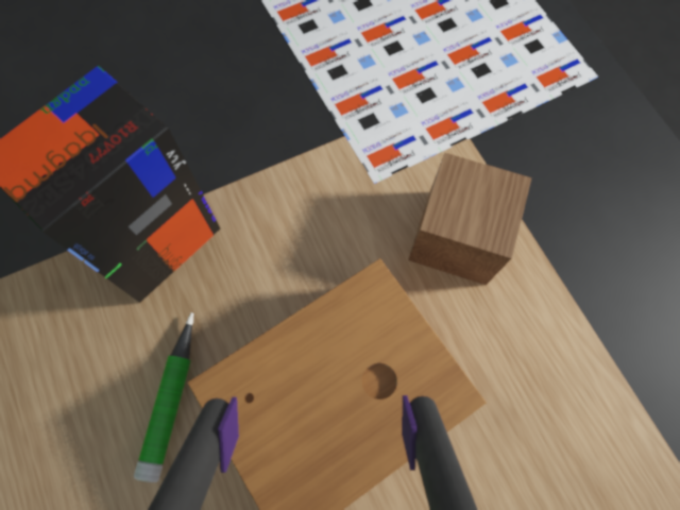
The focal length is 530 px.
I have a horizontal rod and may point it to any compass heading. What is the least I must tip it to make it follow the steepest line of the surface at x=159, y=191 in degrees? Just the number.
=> 90
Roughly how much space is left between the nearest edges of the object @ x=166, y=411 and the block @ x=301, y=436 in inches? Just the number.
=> 0.6
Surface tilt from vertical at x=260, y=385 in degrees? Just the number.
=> 90
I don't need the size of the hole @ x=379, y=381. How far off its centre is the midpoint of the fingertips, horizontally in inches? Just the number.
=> 1.5
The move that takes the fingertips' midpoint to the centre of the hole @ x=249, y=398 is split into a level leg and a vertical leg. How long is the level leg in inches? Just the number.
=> 1.8
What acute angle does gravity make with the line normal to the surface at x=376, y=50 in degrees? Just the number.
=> 0
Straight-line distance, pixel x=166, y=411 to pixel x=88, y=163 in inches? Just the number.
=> 6.3
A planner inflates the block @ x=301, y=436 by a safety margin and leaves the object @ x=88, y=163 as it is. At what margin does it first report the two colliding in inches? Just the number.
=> 3.1
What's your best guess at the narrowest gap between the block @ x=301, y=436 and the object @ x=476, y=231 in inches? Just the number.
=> 1.2
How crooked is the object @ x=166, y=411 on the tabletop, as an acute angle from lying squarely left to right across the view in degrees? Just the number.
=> 80
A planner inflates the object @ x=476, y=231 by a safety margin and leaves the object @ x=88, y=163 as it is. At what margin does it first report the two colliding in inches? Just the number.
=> 5.4
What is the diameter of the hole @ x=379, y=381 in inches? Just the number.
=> 0.8
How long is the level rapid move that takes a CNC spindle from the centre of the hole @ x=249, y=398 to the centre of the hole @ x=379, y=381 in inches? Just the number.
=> 2.9
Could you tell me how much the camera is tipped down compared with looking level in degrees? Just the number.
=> 70
